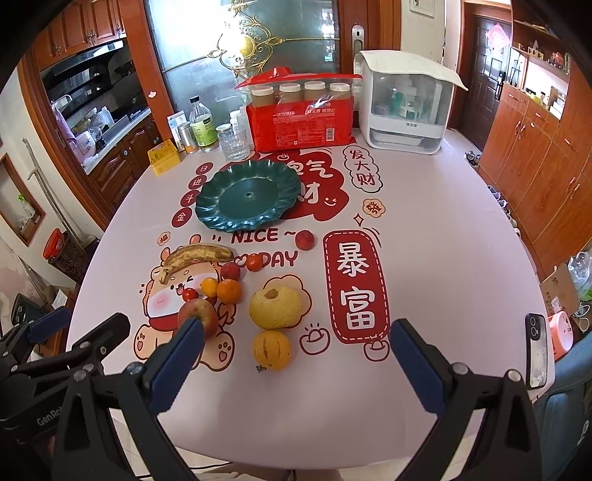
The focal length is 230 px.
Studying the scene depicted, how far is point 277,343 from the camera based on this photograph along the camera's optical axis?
0.883 ft

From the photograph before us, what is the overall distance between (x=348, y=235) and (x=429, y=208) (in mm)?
216

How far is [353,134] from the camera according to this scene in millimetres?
648

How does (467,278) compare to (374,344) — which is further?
(467,278)

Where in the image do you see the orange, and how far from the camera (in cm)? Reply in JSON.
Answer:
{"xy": [229, 292], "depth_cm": 33.3}

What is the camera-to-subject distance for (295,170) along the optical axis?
0.50m

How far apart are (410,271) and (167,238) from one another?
504mm

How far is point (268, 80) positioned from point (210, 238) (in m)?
0.42

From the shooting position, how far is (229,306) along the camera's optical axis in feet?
1.16

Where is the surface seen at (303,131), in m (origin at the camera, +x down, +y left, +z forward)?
(-0.335, -0.017, 0.549)

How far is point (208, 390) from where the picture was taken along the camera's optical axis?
27.4cm

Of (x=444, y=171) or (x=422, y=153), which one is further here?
(x=422, y=153)

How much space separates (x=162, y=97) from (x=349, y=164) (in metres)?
0.69

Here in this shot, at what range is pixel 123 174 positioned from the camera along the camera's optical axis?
47.72 inches

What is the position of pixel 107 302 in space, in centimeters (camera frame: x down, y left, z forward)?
(10.8, 42.8, 36.8)

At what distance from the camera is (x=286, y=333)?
1.054 feet

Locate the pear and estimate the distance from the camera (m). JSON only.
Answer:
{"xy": [275, 308], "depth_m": 0.283}

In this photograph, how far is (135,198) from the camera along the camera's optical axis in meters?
0.57
